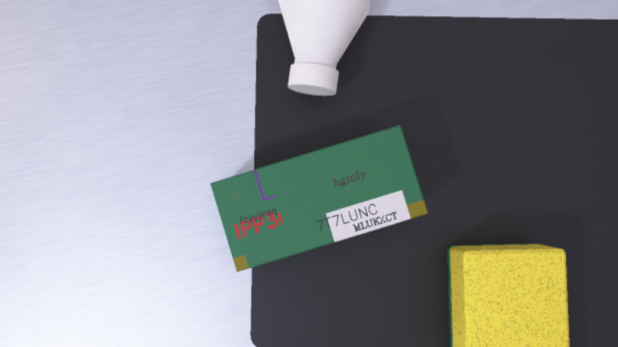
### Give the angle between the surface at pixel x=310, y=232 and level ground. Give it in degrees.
0

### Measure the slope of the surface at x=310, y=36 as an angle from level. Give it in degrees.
29

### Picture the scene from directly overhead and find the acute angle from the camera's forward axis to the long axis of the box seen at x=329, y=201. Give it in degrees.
72

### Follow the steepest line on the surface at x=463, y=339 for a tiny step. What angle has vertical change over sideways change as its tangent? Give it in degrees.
88

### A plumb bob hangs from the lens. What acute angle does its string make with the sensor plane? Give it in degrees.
88

